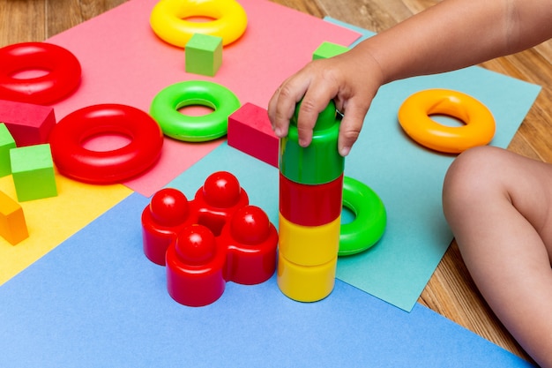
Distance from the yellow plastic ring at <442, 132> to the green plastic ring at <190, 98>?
Roughly 9.5 inches.
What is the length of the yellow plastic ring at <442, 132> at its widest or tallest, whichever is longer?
Roughly 3.6 inches.
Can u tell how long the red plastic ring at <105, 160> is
Roughly 3.8 inches.
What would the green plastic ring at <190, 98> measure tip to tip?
Roughly 3.3 inches.
